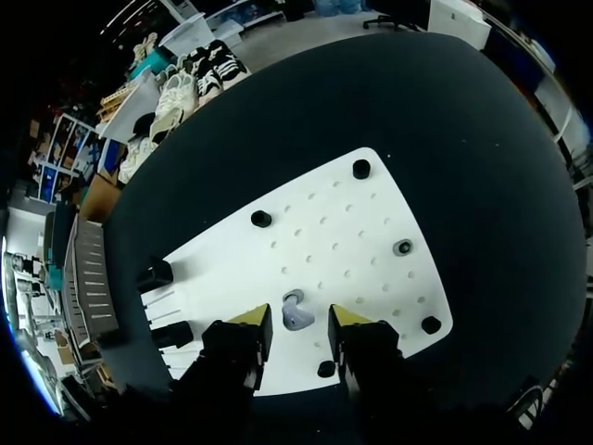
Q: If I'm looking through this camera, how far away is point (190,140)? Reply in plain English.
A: I'd estimate 19.8 centimetres.
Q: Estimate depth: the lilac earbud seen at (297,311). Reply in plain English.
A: It's roughly 10.3 centimetres from the lens.
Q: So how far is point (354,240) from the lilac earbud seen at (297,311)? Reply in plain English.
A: 6.0 centimetres or so.
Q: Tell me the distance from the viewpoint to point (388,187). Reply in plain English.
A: Its depth is about 12.7 centimetres.
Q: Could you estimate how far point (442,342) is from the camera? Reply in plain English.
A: It's roughly 10.6 centimetres from the lens.
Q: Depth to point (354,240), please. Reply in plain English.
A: Maybe 12.9 centimetres.
